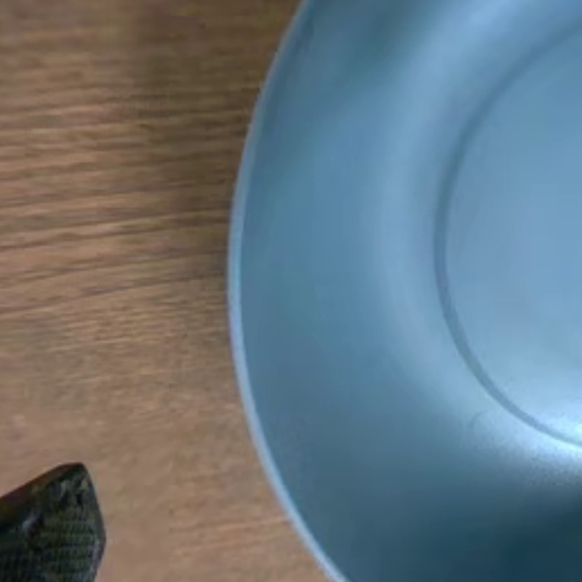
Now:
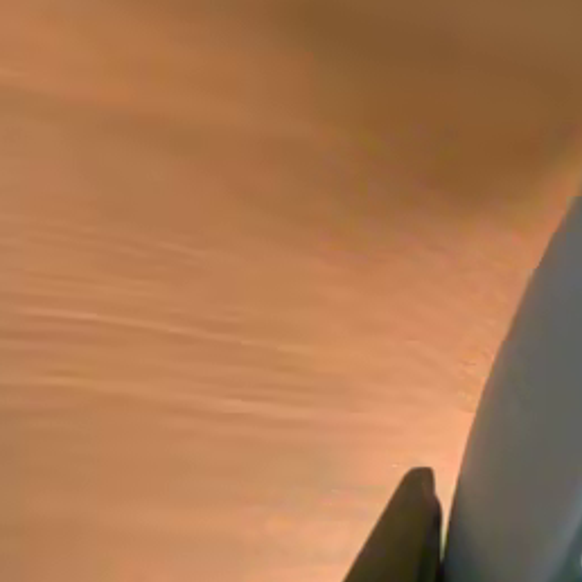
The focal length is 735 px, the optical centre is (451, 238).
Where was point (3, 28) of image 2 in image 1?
out of view
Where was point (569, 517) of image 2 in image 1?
moved
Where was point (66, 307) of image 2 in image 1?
out of view
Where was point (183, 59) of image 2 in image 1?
out of view
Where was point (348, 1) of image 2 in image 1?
out of view
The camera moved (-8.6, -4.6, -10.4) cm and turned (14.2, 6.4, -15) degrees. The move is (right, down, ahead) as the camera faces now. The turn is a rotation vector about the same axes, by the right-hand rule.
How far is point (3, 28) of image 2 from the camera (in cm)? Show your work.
Match in image 1: out of view, so can't triangulate
Depth by eye ≈ 23.2 cm
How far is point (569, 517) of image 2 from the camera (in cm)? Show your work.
Match in image 1: it moved, so can't triangulate
Depth by eye ≈ 6.0 cm
